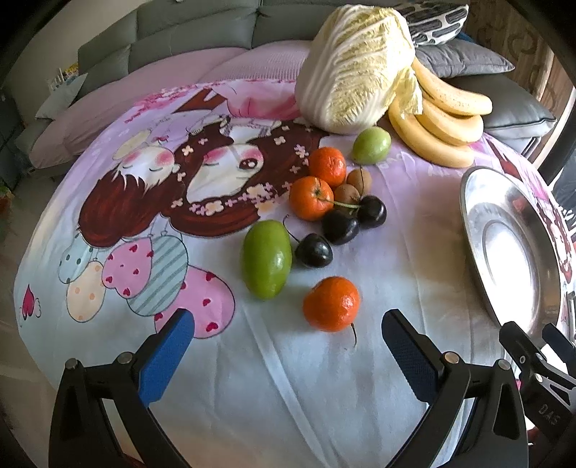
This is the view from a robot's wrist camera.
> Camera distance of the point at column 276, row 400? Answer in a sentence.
That's 0.120 m.
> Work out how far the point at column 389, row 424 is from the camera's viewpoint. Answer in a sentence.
I'd say 0.106 m.
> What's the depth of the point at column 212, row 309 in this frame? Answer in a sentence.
The point at column 212, row 309 sits about 0.150 m away.
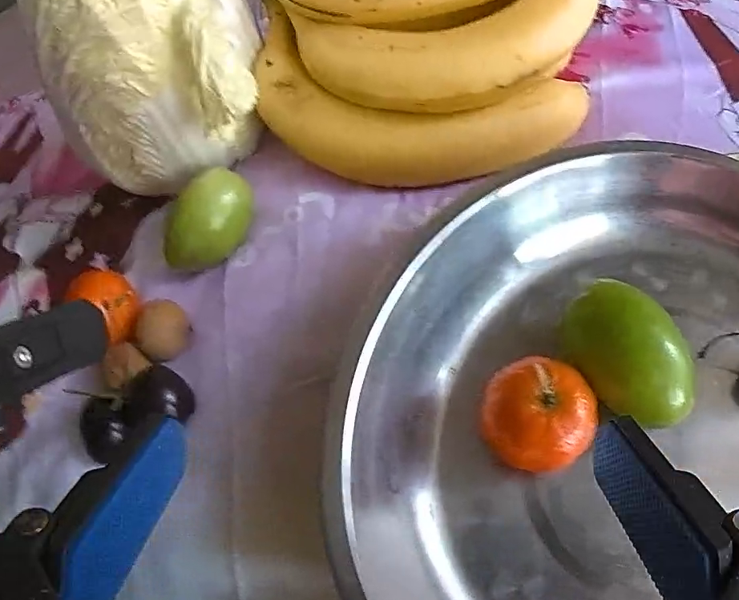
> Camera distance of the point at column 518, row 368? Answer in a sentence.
That's 0.150 m.
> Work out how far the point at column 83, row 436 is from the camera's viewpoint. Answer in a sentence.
I'd say 0.185 m.
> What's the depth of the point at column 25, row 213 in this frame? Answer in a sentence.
The point at column 25, row 213 sits about 0.286 m away.
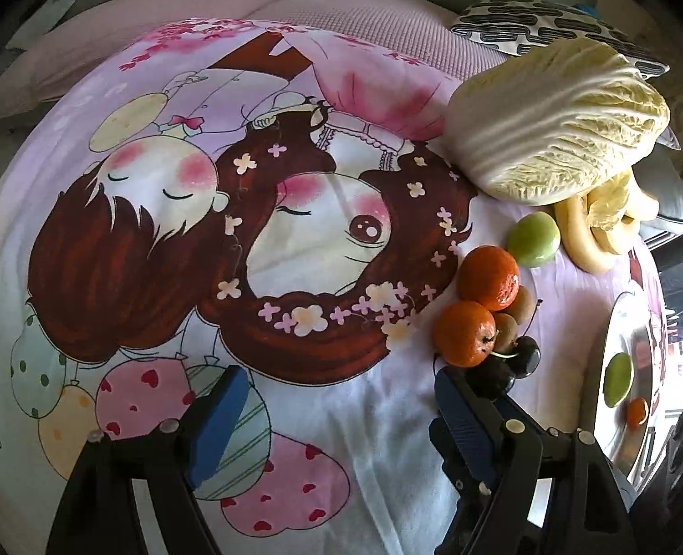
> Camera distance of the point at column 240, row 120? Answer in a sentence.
That's 0.157 m.
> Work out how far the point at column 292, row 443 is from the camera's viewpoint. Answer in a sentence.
I'd say 0.116 m.
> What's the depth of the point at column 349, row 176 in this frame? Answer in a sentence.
The point at column 349, row 176 sits about 0.168 m away.
